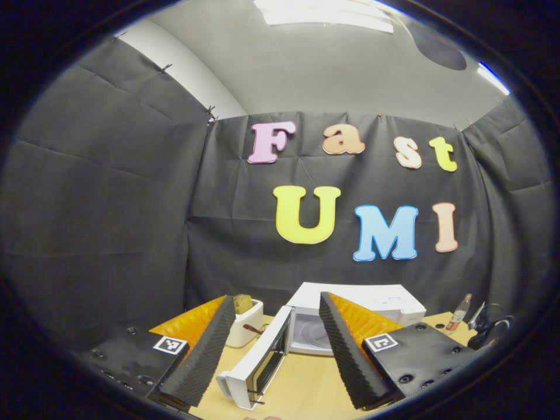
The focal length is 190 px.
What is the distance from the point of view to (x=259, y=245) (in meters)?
0.922

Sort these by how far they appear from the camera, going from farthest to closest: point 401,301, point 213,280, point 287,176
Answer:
point 287,176 → point 213,280 → point 401,301

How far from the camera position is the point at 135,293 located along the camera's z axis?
22.76 inches

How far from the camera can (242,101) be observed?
245.4 cm

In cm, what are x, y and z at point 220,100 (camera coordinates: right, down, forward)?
(-79.5, -168.4, 200.5)

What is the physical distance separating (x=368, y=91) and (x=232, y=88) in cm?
191.5

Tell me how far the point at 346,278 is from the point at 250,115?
1367mm

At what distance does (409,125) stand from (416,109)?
1.582 m

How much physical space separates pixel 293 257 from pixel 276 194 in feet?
1.259

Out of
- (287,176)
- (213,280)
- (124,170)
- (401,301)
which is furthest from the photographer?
(287,176)

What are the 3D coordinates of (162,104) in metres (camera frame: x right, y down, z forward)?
(-0.654, -0.680, 0.726)

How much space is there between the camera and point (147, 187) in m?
0.721

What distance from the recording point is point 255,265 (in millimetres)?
898

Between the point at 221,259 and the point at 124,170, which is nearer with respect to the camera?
the point at 124,170

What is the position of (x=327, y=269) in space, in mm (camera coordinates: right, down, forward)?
(234, 329, 852)

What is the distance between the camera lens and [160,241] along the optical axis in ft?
2.574

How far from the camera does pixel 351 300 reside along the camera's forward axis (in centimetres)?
51.4

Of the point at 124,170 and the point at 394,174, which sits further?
the point at 394,174

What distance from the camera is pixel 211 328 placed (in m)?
0.084

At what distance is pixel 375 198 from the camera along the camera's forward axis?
0.905m

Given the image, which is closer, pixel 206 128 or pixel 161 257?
pixel 161 257

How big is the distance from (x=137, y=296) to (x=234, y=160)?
102.7 centimetres

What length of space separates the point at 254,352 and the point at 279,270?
632 mm
